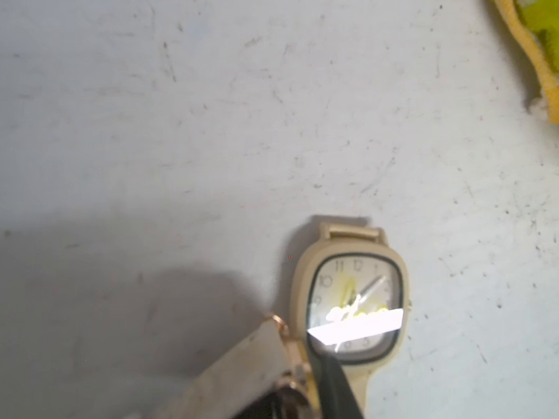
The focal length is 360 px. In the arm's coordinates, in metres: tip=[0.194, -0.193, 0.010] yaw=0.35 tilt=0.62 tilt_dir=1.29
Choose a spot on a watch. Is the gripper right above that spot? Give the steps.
Watch: at (352, 308)
Going straight down, the gripper lands at: (287, 366)
Error right in the picture ≈ 0.016 m
Error up in the picture ≈ 0.017 m
Picture right, in the arm's axes = (cos(yaw), sin(yaw)) = (cos(0.35), sin(0.35)) = (0.939, 0.343)
Picture up, in the arm's axes = (-sin(yaw), cos(yaw)) = (-0.343, 0.939)
Move = error right * picture right + error up * picture up = 0.016 * (0.939, 0.343) + 0.017 * (-0.343, 0.939) = (0.009, 0.021) m
Goal = tip + move = (0.194, -0.193) + (0.009, 0.021) = (0.203, -0.172) m
Length of the move = sqrt(0.009^2 + 0.021^2) = 0.023 m
Lined up (within 0.02 m)? 0.023 >= 0.02, so no
